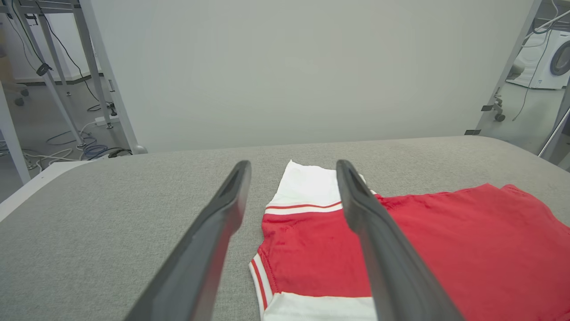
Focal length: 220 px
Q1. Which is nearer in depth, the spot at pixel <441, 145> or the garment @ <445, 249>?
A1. The garment @ <445, 249>

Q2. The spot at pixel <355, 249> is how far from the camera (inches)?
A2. Roughly 9.9 inches

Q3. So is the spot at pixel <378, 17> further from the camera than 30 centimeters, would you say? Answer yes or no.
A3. Yes

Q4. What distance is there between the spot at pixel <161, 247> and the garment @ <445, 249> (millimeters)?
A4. Roughly 342 millimeters

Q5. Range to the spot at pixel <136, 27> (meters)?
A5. Roughly 0.544 meters

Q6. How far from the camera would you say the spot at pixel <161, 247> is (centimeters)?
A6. Roughly 25.5 centimeters

